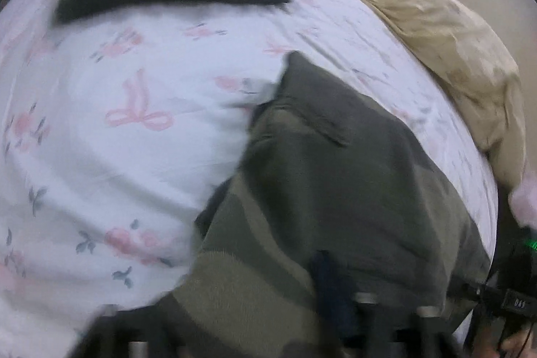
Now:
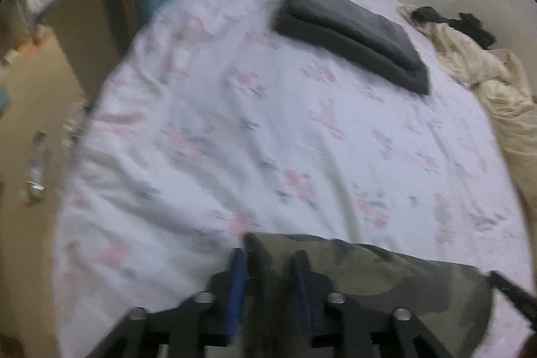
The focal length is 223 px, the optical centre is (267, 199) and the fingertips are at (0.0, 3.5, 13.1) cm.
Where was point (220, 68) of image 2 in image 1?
[0, 129]
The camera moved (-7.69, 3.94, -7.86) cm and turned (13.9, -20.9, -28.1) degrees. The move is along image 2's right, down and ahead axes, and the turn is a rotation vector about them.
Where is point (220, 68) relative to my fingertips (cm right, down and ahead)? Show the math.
In image 1: (0, 129)
Lens distortion: too large to triangulate
Depth ≈ 23.6 cm
Right of the camera ≈ -5.8 cm
Down from the camera ≈ -16.2 cm
From the fingertips = (right, down, depth) - fingertips = (-5.8, -16.2, 23.6) - (0.0, 3.5, 13.1) = (-5.8, -19.7, 10.5) cm
If I closed now, would that point be between the fingertips? no
